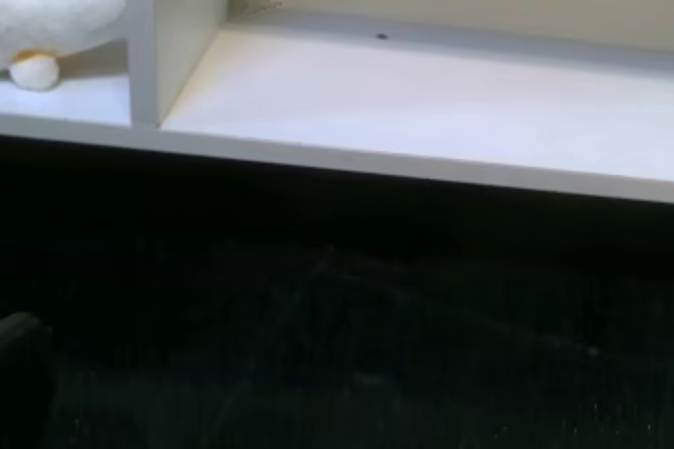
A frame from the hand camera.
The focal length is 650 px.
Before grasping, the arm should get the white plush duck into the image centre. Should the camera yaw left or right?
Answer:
left
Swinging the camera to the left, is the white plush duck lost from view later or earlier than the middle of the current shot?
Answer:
later
